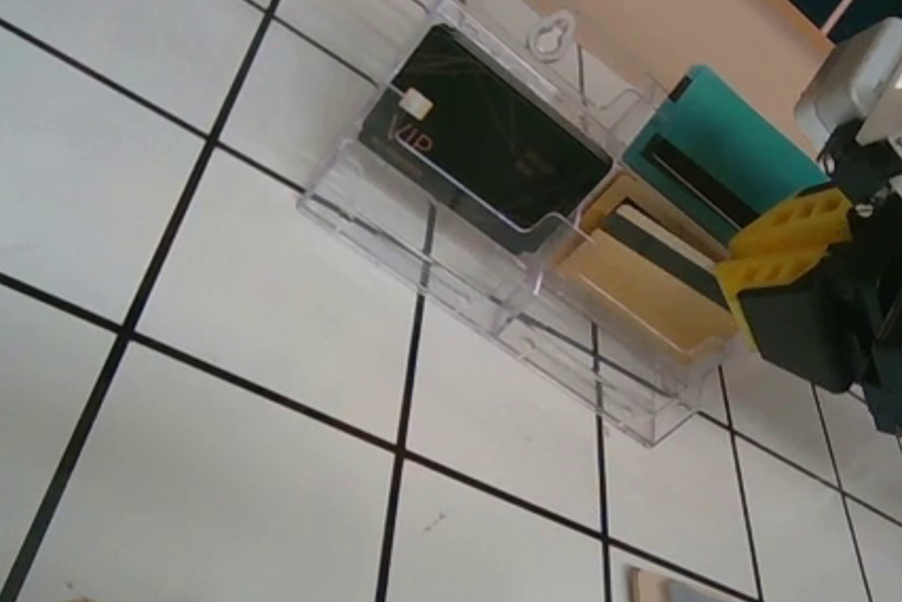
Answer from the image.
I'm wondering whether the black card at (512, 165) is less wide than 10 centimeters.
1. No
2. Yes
2
